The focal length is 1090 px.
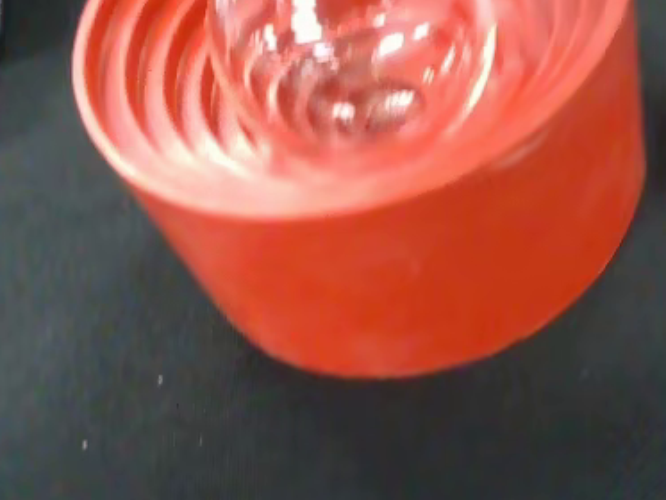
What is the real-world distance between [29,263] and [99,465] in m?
0.054

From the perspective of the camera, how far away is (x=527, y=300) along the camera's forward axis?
0.183 meters

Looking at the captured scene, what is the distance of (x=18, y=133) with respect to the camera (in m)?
0.258

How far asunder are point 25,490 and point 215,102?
78 millimetres

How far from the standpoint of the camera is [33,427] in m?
0.208

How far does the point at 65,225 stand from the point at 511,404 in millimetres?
107

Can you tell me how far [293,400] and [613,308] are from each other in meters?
0.059

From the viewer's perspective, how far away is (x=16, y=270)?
233mm

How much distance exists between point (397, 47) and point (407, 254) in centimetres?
3.7

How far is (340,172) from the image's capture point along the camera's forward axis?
0.613 ft

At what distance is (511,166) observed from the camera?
156 mm

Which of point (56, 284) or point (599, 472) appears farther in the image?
point (56, 284)

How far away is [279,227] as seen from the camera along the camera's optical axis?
0.523 feet

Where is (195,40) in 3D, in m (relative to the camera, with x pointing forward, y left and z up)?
(0.205, 0.025, 0.039)

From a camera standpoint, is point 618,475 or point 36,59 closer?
point 618,475

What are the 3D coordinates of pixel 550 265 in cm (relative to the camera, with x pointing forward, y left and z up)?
(18.0, -3.6, -0.3)

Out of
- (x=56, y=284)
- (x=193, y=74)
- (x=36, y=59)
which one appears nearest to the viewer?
(x=193, y=74)

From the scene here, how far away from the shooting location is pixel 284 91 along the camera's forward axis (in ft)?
0.605

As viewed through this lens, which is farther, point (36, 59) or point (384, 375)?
point (36, 59)

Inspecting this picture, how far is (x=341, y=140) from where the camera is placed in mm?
187

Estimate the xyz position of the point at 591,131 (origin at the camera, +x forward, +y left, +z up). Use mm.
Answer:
(166, -40, 18)

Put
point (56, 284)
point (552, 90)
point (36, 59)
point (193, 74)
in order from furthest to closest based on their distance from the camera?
point (36, 59), point (56, 284), point (193, 74), point (552, 90)

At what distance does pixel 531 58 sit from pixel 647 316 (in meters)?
0.049
